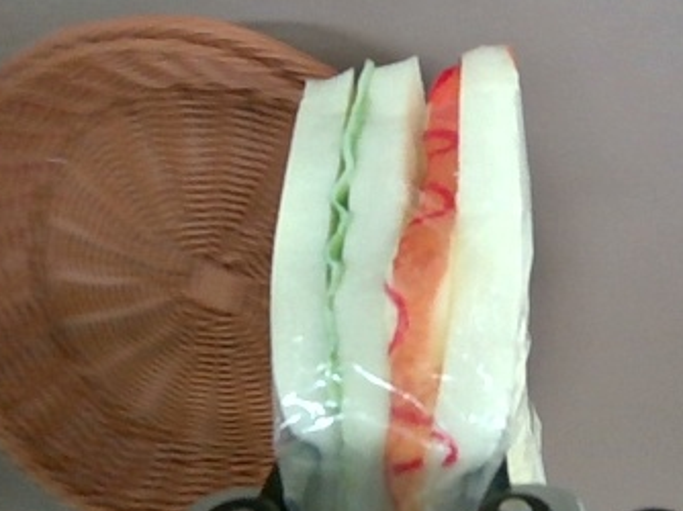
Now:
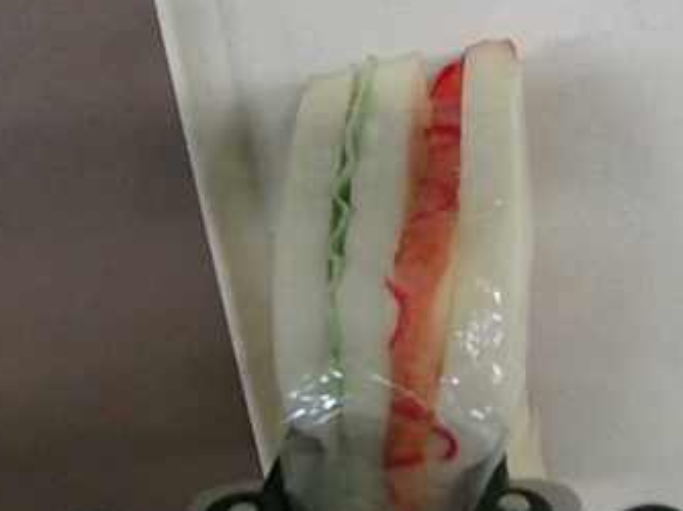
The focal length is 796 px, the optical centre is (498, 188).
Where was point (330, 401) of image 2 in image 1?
moved
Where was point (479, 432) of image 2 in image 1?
moved
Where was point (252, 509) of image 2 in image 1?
on the gripper
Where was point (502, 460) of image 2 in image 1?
on the gripper
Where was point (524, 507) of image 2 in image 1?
on the gripper
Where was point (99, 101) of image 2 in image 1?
out of view
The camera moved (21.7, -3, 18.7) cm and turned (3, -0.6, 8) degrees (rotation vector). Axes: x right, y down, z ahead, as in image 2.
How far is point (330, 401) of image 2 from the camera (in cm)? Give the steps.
Same point in image 1: it moved, so can't triangulate
Estimated depth ≈ 12.8 cm
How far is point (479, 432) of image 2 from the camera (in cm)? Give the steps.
Same point in image 1: it moved, so can't triangulate
Estimated depth ≈ 12.5 cm
